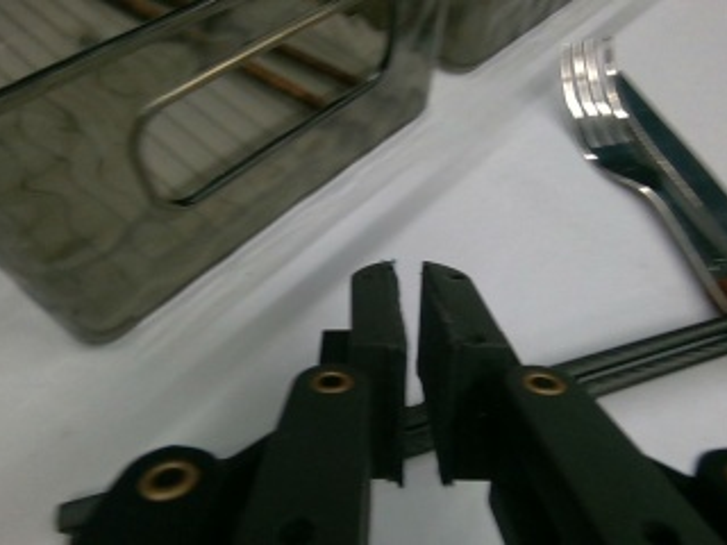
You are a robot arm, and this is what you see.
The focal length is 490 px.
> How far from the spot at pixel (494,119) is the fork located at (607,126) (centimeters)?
About 4.3 centimeters.
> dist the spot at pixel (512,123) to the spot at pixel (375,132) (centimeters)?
About 5.8 centimeters.
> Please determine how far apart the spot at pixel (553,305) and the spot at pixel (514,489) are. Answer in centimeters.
About 9.4 centimeters.
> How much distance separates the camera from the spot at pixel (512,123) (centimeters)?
About 19.5 centimeters.
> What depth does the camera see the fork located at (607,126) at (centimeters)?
About 18.8 centimeters.
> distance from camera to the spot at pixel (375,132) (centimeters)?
About 17.8 centimeters.
